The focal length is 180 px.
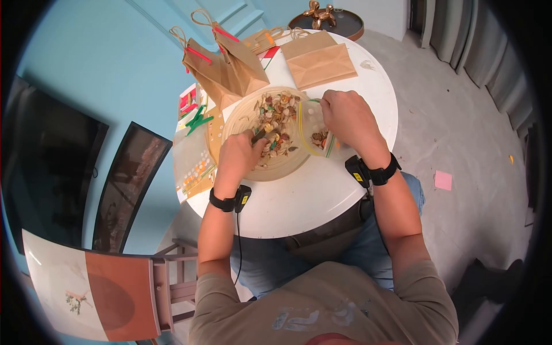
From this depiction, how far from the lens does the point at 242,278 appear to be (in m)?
0.503

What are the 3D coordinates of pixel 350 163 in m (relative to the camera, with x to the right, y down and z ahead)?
(0.152, -0.007, 0.307)

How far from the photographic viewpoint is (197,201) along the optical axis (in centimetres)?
56.2

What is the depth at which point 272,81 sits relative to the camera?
0.583m

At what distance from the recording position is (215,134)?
2.054ft

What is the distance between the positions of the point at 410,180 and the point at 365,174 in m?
0.186

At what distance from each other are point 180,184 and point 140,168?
68.2 centimetres

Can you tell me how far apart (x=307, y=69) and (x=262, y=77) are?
0.551 ft

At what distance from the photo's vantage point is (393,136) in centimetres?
37.5

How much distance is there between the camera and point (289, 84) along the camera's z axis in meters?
0.545

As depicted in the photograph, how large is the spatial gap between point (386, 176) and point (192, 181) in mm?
582

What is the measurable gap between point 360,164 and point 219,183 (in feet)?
0.962

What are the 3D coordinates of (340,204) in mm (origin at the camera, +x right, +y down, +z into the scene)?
(169, 86, 389)

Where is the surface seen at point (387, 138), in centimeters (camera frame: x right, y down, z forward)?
(30.5, -7.6, 37.9)

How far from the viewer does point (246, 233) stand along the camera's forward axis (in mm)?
466

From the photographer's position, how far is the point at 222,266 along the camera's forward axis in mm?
376

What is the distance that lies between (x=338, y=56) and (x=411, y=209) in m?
0.481

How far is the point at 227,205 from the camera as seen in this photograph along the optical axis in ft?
1.260
